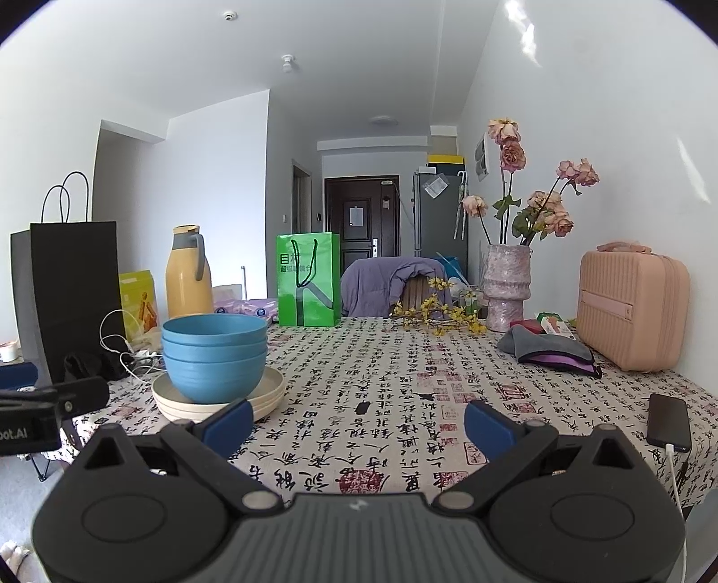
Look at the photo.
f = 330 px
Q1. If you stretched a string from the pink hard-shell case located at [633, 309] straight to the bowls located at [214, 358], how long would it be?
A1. 66.0 centimetres

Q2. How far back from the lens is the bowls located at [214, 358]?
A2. 34.2 centimetres

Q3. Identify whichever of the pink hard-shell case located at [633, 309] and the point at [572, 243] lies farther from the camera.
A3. The point at [572, 243]

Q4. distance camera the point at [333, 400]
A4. 46.7 centimetres

